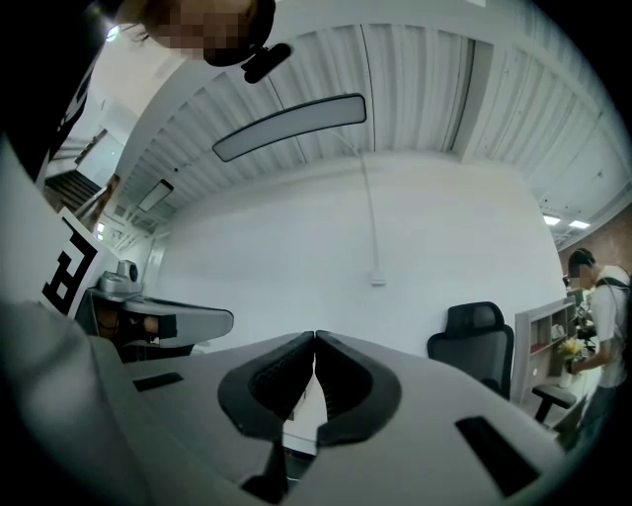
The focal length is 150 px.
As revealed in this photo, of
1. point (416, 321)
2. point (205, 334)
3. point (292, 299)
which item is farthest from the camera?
point (292, 299)

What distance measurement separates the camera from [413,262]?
0.83 metres

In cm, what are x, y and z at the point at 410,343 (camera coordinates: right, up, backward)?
(51.2, -50.4, -67.1)

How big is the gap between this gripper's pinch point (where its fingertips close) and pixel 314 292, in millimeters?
841

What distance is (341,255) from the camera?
97.3 cm

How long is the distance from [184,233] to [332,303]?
213.8 cm

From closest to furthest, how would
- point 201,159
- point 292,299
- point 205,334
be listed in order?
point 205,334, point 292,299, point 201,159

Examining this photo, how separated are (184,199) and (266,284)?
7.287 ft

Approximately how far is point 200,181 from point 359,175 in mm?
1993

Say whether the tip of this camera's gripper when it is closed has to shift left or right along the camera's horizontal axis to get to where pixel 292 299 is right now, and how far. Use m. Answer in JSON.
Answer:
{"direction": "left", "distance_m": 0.155}

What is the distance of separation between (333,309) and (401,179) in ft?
3.83

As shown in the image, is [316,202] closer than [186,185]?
Yes

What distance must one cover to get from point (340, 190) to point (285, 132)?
2.003ft

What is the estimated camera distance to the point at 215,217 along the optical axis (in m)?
1.52

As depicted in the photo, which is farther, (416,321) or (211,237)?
(211,237)

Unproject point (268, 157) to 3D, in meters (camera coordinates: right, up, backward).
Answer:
(-0.535, 1.022, -1.405)

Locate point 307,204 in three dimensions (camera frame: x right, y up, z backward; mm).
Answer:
(-85, 407, -1219)

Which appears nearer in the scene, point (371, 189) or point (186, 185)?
point (371, 189)

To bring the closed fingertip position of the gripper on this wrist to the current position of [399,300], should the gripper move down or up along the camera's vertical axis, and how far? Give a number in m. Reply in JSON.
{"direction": "down", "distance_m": 0.228}

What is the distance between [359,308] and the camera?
81.7 cm

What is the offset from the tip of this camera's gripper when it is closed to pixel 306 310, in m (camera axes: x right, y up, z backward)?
(-0.062, -0.310, -0.782)

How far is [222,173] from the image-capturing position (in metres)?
1.53

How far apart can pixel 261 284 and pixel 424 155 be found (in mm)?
1902

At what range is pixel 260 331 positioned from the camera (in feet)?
2.96

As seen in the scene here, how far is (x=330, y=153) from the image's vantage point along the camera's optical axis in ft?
4.54

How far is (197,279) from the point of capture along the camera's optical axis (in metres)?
1.24

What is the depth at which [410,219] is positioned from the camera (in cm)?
94.2
